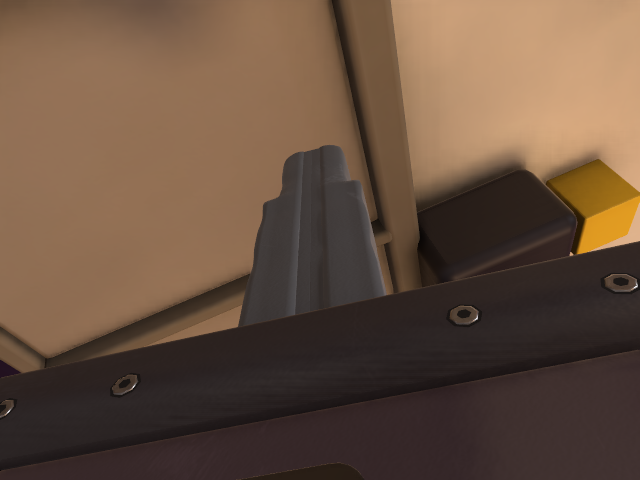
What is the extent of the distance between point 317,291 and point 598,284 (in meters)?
0.052

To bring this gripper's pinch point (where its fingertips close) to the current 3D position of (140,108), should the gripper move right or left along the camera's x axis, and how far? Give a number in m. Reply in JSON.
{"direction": "left", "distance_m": 0.088}

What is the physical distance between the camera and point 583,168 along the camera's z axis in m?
0.412

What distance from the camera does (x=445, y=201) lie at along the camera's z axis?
1.244 ft

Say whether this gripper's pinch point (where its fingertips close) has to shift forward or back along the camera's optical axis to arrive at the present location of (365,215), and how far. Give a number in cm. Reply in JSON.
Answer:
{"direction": "back", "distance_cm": 6.0}

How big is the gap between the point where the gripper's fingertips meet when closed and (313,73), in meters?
0.099

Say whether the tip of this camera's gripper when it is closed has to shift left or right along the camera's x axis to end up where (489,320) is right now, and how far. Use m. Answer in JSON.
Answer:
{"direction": "right", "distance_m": 0.023}

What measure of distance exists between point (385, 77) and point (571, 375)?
8.91 inches

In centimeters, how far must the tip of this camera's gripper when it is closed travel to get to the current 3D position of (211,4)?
10.1

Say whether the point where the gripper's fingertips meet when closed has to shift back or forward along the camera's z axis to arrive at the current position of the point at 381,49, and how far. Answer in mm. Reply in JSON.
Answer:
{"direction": "forward", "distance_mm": 62}

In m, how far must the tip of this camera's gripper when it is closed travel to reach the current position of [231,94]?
0.097

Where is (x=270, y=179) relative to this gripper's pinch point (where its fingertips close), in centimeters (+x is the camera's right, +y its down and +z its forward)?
(-3.0, -1.4, 11.4)

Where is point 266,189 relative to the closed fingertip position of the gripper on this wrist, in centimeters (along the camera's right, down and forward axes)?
(-3.3, -0.8, 11.9)

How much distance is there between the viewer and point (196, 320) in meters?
0.344

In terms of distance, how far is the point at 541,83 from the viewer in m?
0.337

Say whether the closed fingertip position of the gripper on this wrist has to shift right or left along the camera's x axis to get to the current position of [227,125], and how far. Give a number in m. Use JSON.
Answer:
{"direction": "left", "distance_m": 0.049}

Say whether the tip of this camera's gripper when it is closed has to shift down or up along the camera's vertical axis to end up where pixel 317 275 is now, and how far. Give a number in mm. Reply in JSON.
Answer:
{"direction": "down", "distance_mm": 30}

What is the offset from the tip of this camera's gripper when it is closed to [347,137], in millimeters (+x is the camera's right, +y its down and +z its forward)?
(16, -38, 112)

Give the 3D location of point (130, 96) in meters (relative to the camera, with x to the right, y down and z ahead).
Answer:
(-0.090, -0.068, 0.237)
